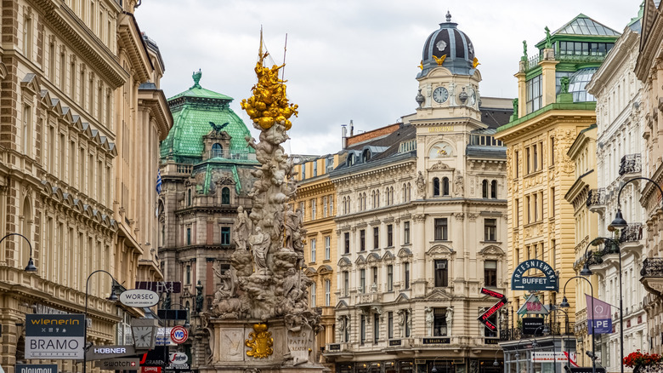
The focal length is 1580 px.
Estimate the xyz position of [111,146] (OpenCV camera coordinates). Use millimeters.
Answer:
(-8829, -1622, 63656)

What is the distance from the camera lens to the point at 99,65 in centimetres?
6125

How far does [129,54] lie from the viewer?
3110 inches

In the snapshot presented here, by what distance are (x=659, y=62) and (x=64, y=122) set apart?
21953 mm

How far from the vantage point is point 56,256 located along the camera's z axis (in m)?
52.8

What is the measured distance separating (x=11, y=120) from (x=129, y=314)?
32949 mm

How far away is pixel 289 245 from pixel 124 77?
21.8 m

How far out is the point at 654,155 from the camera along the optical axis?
61.7 metres

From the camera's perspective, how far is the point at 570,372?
186 feet

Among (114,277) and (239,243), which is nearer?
(239,243)

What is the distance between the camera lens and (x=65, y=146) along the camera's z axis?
54.2m

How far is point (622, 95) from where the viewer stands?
76688 mm

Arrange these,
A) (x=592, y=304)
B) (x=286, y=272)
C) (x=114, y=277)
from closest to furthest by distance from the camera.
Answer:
(x=286, y=272) → (x=592, y=304) → (x=114, y=277)

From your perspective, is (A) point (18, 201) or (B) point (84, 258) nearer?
(A) point (18, 201)

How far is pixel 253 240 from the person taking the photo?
149ft

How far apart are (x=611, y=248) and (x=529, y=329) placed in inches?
310

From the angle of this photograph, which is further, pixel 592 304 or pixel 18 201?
pixel 592 304

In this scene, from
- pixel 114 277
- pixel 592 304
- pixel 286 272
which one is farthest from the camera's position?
pixel 114 277

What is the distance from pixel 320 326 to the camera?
4750cm

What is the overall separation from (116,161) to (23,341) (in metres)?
26.5

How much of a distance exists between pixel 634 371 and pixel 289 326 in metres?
12.2

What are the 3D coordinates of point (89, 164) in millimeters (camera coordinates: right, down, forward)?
(-9069, -813, 59406)

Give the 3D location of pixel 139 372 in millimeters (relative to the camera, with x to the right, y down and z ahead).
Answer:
(-8924, 8647, 73750)
